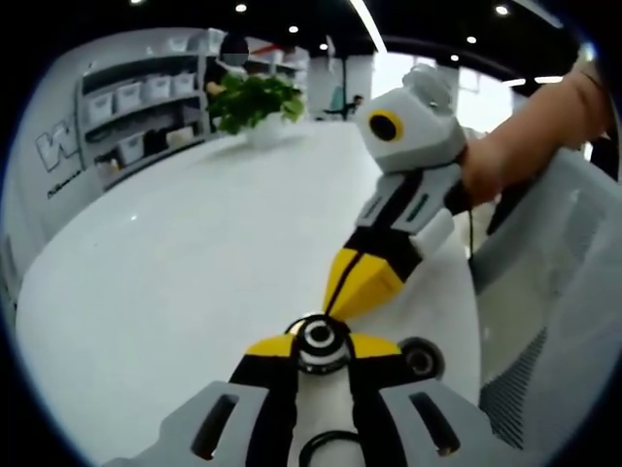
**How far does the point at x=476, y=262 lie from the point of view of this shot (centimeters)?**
20.5 centimeters

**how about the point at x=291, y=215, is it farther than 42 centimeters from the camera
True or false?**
false

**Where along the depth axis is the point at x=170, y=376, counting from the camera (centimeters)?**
10.3 centimeters

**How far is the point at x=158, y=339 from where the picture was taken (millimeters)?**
127 millimeters

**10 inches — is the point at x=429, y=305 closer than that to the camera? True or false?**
true

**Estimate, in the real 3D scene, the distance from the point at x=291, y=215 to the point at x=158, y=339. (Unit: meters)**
0.224 meters

